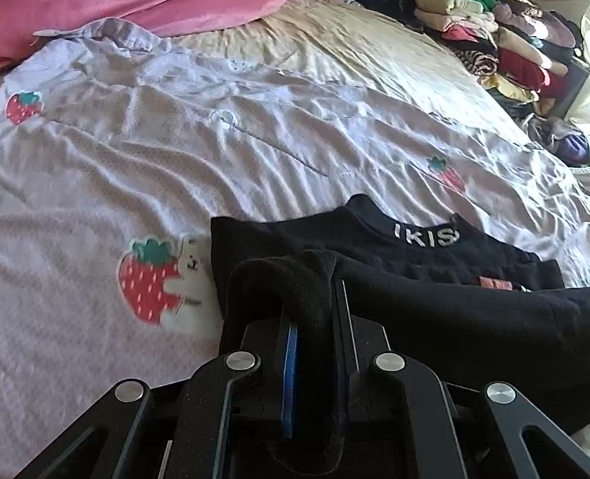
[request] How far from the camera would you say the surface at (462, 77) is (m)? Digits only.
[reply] 1.000
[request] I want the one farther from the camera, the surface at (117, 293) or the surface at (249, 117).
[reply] surface at (249, 117)
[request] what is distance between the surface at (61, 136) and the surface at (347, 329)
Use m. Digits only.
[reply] 0.356
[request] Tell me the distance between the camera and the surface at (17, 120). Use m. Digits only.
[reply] 0.318
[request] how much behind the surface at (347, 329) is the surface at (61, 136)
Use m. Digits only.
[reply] 0.211
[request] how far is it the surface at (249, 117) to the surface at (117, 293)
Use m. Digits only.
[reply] 0.259
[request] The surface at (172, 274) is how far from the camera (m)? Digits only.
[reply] 0.251
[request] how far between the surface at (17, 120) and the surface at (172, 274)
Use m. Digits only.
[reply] 0.302
